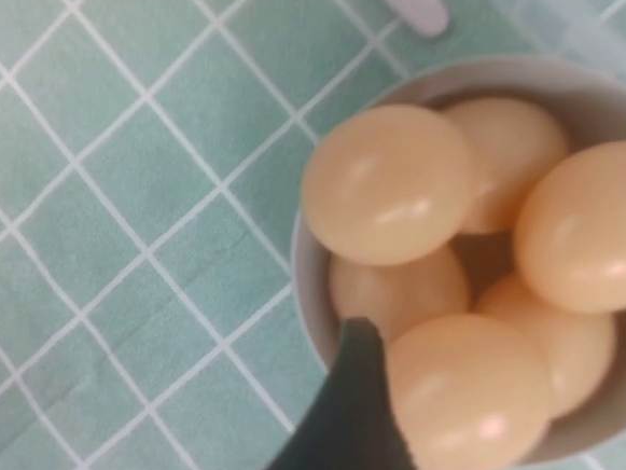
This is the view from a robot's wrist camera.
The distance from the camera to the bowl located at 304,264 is 0.214 meters.
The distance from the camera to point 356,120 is 0.179 meters.
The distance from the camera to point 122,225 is 0.262 meters.
